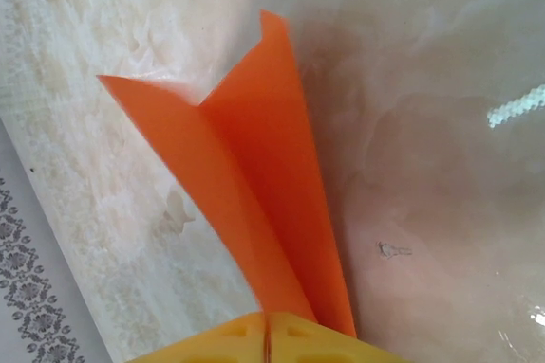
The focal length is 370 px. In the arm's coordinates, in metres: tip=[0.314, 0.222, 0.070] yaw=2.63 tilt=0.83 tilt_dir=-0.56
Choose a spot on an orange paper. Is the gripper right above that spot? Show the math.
Orange paper: pixel (238, 149)
Spot straight below the gripper: (397, 240)
Offset right in the image ≈ -0.071 m
Offset up in the image ≈ 0.021 m
Image right, in the arm's axes = (cos(yaw), sin(yaw)) = (cos(2.63), sin(2.63)) = (-0.872, 0.490)
Image up, in the arm's axes = (-sin(yaw), cos(yaw)) = (-0.490, -0.872)
Move = offset right * image right + offset up * image up = -0.071 * (-0.872, 0.490) + 0.021 * (-0.490, -0.872) = (0.052, -0.053) m
Target = tip + move = (0.314, 0.222) + (0.052, -0.053) = (0.366, 0.169) m
Length of the move = sqrt(0.052^2 + (-0.053)^2) = 0.074 m
Lined up (within 0.02 m)? 0.074 >= 0.02, so no
